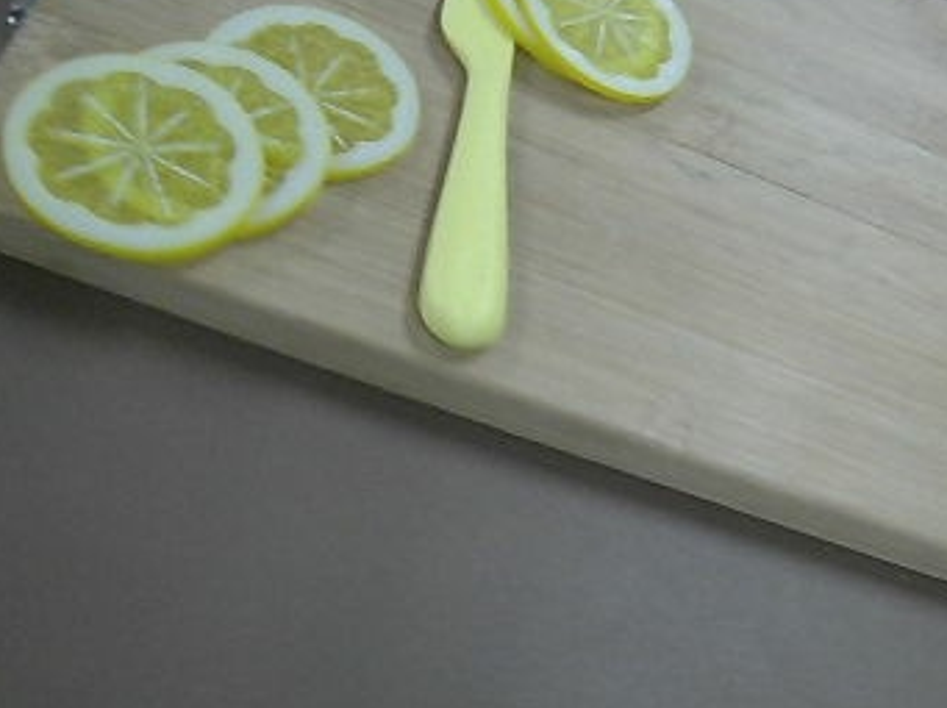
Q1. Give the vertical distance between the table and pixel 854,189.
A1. approximately 1.7 centimetres

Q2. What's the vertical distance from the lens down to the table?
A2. approximately 28.4 centimetres

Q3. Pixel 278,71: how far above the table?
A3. approximately 2.6 centimetres

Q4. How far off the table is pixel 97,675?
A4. approximately 0.0 centimetres

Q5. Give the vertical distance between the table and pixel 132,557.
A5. approximately 0.0 centimetres

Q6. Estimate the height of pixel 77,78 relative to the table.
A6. approximately 2.5 centimetres

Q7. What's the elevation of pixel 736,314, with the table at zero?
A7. approximately 1.6 centimetres

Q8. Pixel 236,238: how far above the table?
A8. approximately 1.7 centimetres

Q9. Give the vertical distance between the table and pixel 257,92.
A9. approximately 2.5 centimetres

